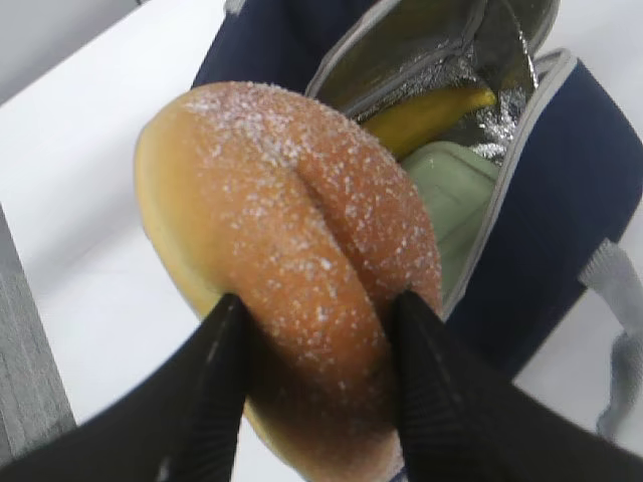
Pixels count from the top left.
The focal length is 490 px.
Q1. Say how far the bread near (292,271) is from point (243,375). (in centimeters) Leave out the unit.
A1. 2.6

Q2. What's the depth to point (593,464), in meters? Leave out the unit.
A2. 0.057

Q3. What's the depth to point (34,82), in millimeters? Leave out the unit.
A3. 620

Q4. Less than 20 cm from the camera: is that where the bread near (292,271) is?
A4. yep

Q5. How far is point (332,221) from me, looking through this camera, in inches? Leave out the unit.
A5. 4.4

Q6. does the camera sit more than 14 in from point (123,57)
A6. yep

